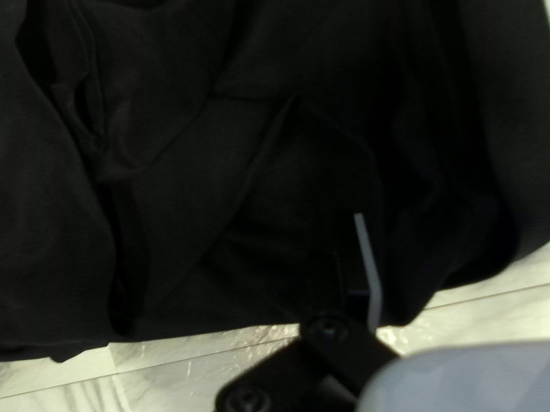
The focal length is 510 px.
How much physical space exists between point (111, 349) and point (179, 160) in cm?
13.3

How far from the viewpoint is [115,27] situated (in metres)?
0.244

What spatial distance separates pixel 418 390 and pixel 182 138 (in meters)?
0.189

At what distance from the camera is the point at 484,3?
0.610ft

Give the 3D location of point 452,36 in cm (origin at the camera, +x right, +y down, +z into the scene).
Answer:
(6.9, -6.6, 19.9)

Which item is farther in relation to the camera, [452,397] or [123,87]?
[123,87]

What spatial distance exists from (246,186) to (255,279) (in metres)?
0.045

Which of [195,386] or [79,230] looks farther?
[195,386]

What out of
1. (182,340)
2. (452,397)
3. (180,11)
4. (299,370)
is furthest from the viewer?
(182,340)

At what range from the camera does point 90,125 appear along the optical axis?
0.834 feet

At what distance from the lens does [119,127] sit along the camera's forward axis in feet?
0.837

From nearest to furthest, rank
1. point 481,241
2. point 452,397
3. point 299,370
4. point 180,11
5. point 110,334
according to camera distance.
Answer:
point 452,397
point 299,370
point 481,241
point 180,11
point 110,334

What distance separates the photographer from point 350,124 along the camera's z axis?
0.726ft

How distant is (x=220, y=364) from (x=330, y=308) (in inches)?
7.11

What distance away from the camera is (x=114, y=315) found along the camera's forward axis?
0.824 feet

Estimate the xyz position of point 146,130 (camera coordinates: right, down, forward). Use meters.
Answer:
(-0.061, -0.036, 0.247)

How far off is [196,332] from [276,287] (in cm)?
7.0

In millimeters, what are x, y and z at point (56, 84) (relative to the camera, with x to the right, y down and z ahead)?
(-102, -57, 247)

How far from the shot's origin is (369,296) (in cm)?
10.6

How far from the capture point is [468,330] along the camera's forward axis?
0.217 meters

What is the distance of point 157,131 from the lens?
9.53 inches

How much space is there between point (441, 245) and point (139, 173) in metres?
0.154

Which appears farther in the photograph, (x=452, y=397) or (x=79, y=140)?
(x=79, y=140)
